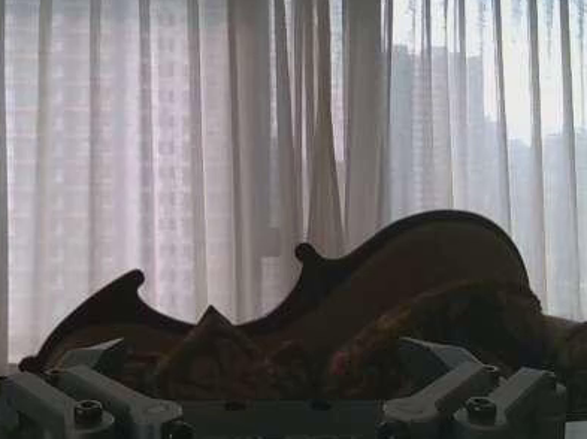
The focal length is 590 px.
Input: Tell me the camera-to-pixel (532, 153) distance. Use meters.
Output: 2.85m.
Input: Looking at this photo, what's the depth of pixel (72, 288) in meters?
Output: 2.31m.
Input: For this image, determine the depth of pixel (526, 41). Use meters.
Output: 2.86m.
